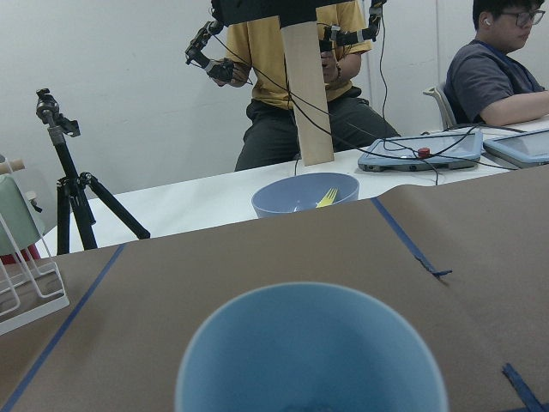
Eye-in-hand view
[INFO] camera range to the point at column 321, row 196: 79 centimeters
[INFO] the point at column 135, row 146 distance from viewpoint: 244 centimeters
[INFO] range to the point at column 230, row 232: 60 centimeters
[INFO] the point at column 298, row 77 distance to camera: 113 centimeters
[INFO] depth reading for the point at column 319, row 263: 47 centimeters
